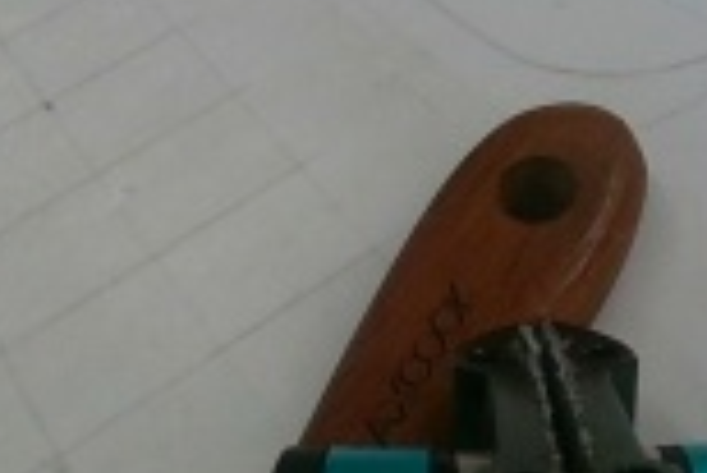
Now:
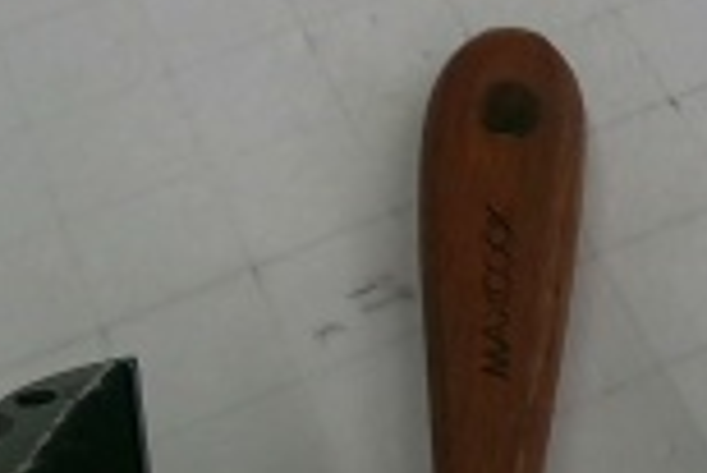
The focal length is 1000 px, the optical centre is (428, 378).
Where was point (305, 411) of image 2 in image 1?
out of view
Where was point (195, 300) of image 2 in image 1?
out of view
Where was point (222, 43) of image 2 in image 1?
out of view
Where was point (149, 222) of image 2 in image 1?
out of view
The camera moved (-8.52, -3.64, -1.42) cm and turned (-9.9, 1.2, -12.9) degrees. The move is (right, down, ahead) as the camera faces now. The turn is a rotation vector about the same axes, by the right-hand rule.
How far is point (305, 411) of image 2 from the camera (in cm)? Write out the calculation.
In image 1: out of view, so can't triangulate
Depth by eye: about 13.7 cm
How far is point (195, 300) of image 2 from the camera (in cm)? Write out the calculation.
In image 1: out of view, so can't triangulate
Depth by eye: about 14.4 cm
